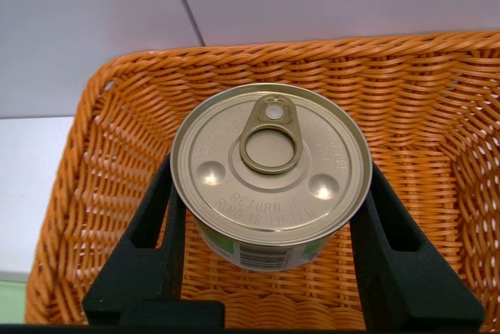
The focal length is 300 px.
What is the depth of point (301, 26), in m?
0.185
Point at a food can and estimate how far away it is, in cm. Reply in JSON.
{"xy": [272, 163], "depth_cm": 9.8}
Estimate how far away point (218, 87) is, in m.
0.217
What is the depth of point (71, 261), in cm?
18.3
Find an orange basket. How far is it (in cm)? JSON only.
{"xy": [431, 91], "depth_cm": 19.4}
